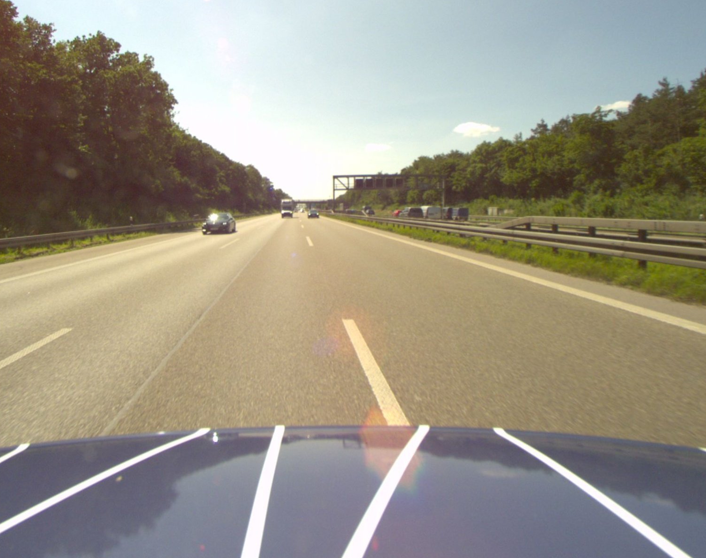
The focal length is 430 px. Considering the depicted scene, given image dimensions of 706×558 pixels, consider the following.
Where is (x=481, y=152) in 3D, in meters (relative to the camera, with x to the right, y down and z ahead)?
(21.20, -22.09, 75.89)

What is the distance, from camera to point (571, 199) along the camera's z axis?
53.7 metres

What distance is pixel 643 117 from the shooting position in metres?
50.6

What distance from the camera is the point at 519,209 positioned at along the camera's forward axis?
58.6 meters

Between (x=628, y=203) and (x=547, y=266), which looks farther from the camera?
(x=628, y=203)

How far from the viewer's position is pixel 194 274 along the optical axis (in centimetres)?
1064

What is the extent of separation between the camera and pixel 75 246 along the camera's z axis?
18410mm

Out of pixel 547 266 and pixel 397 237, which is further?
pixel 397 237

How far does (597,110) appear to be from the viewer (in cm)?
5081

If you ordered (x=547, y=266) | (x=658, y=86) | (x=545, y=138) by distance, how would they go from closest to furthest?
(x=547, y=266) → (x=658, y=86) → (x=545, y=138)

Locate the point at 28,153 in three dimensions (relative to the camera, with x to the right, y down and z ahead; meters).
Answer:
(-21.16, -7.91, 23.70)

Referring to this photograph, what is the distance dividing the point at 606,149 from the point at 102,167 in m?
51.8

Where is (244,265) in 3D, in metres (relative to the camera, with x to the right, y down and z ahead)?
(-3.32, -0.40, 12.41)

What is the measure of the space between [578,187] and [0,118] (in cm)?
5671

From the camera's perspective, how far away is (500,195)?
72952 mm

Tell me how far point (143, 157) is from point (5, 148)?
25.6 m

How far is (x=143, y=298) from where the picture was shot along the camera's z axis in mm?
7879

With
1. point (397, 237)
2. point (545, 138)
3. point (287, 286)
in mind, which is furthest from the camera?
point (545, 138)

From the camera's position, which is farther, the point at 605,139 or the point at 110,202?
the point at 605,139

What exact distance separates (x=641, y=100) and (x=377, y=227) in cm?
4582

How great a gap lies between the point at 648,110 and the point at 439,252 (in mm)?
48929

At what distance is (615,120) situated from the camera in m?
58.6

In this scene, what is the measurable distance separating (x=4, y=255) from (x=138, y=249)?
18.5 ft
